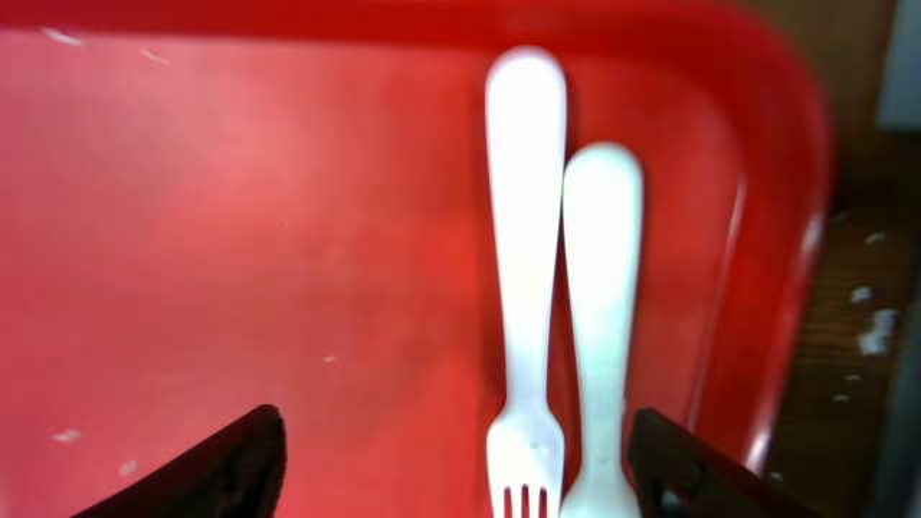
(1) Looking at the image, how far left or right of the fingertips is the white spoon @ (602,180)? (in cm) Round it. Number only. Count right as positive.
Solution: 4
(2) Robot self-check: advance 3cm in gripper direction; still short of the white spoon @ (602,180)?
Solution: Yes.
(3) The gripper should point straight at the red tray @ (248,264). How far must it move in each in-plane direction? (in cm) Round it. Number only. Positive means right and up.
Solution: -7, 0
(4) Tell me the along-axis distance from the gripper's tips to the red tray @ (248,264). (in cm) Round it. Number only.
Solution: 7
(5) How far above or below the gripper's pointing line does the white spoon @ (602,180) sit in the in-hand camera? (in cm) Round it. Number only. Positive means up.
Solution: 4
